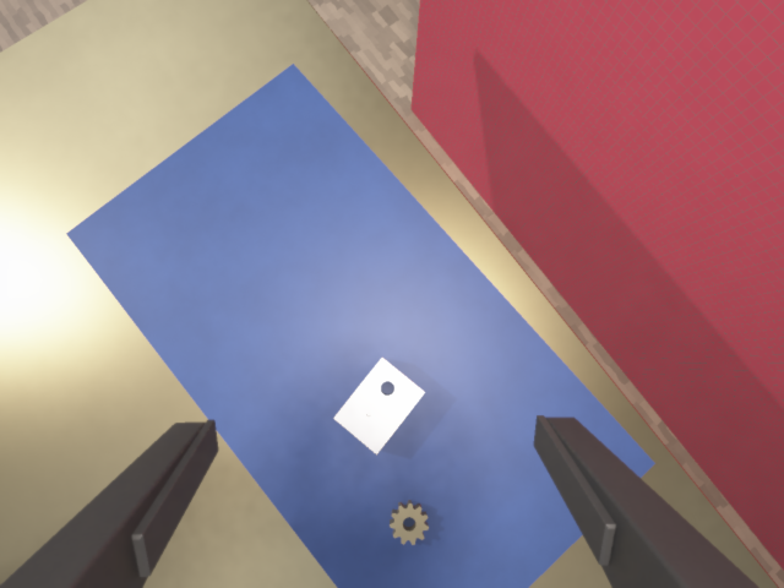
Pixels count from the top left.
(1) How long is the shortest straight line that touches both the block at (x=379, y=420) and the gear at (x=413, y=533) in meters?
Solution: 0.052 m
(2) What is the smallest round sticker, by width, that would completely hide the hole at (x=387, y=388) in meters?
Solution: 0.014 m
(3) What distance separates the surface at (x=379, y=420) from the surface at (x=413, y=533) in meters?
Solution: 0.107 m
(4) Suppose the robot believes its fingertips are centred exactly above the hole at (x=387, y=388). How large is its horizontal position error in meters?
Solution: 0.005 m
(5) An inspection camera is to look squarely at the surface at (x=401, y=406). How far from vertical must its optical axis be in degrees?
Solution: 0°
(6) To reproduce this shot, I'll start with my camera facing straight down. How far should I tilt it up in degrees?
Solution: 9°
